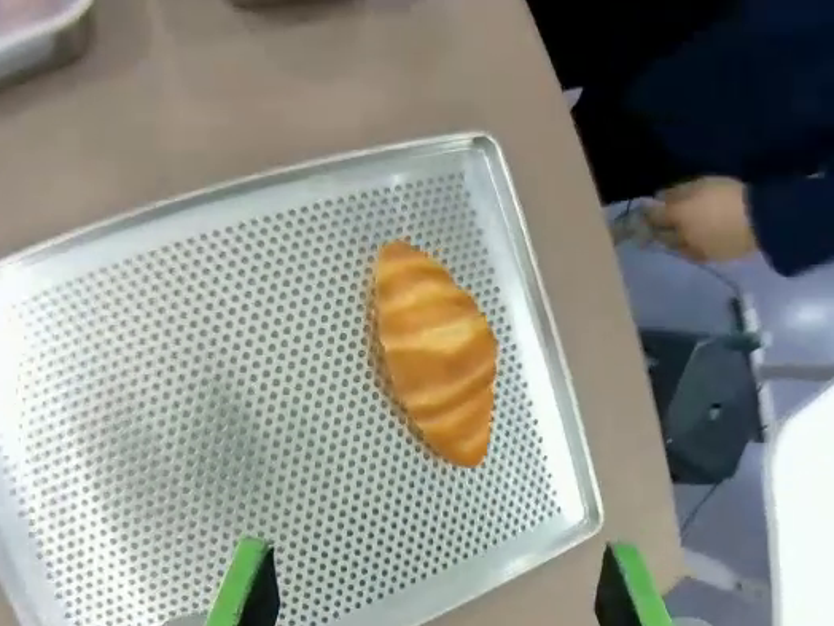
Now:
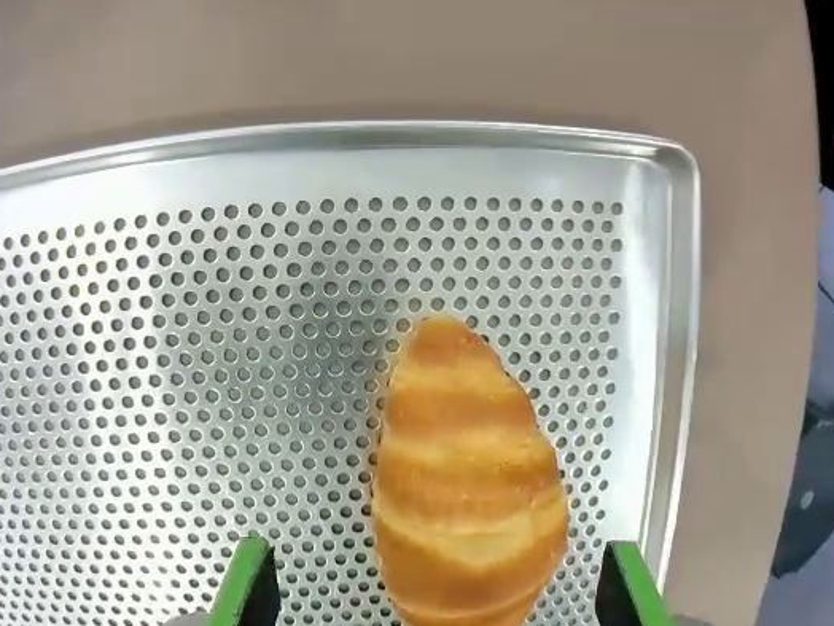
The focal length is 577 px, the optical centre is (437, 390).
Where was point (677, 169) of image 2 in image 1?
[486, 147]
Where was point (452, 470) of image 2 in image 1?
[421, 305]
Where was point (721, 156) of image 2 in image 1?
[510, 134]
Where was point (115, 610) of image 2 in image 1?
[231, 499]
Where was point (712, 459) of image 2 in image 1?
[569, 302]
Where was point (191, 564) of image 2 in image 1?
[280, 440]
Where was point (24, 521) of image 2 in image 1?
[157, 449]
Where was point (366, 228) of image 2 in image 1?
[337, 215]
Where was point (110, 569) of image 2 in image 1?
[225, 464]
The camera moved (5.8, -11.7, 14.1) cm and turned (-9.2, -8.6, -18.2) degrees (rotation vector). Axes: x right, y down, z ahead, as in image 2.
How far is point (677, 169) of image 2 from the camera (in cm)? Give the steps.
Same point in image 1: (486, 147)
Lens distortion: too large to triangulate
Depth: about 19.6 cm
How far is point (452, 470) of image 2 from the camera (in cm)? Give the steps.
Same point in image 1: (421, 305)
Lens distortion: small
Corrected for the turn = (421, 305) rotated by (9.2, 8.6, 18.2) degrees = (552, 220)
Shift in y = 220 - 470 = -250 px
Pixels from centre = 220 - 390 = -170 px
Depth = (focal length * move down - pixels from centre * move ahead) / shift = (577 * (-11.7) - (-170) * 14.1) / (-250) = (-6750.9 - (-2397)) / (-250) = -4353.9 / (-250) = 17.4 cm
